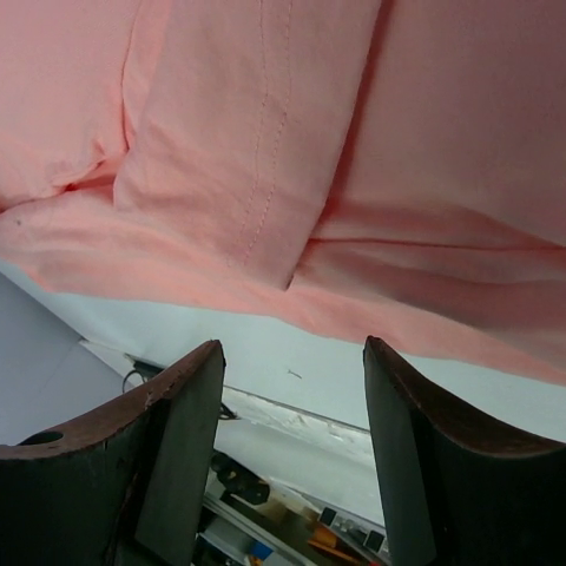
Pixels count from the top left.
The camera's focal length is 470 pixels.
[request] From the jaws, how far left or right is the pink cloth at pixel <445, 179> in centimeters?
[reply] 4.1 to the right
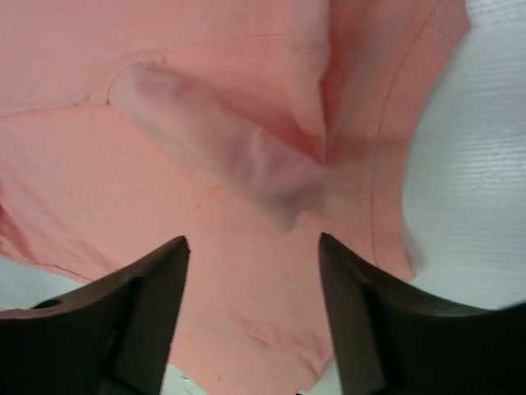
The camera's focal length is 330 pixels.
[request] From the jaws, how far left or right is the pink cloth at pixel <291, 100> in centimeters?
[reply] 2.3 to the right
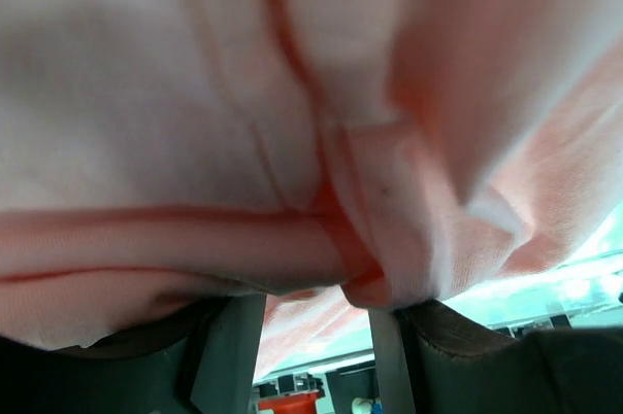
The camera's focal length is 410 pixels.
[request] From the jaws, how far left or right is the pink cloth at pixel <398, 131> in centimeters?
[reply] 2.2 to the right
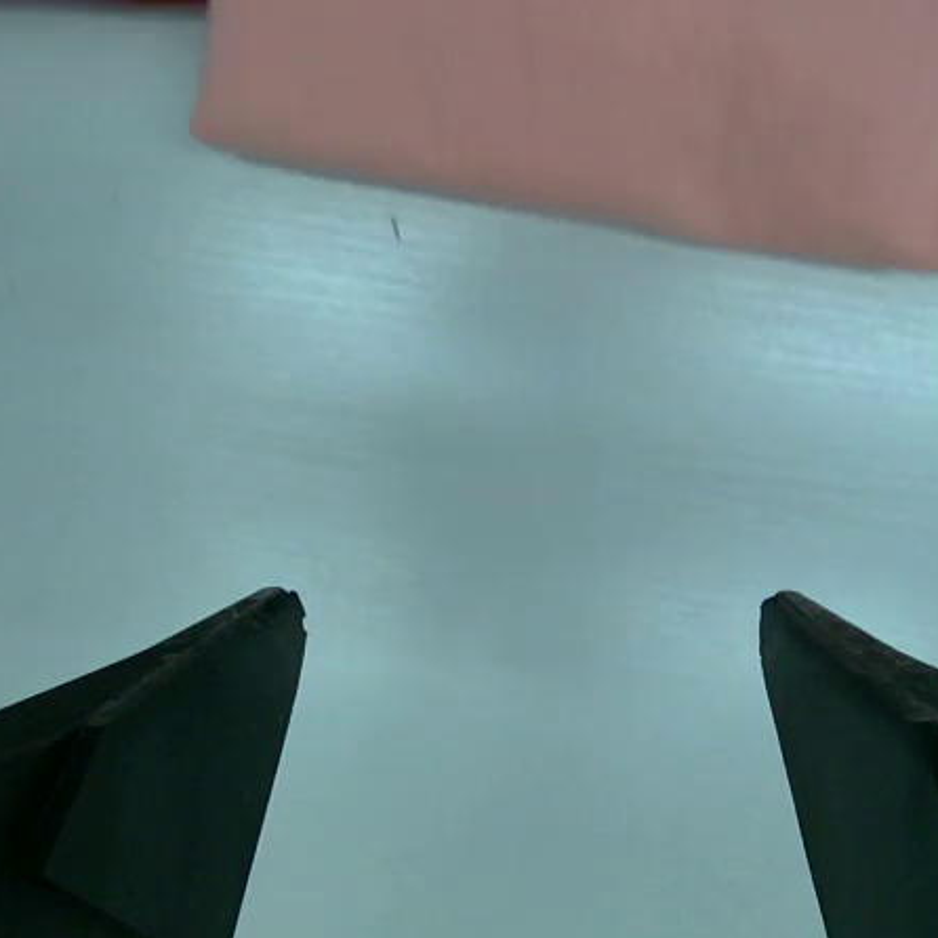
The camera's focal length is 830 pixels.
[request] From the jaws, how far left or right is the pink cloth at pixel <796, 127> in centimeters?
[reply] 7.7 to the right
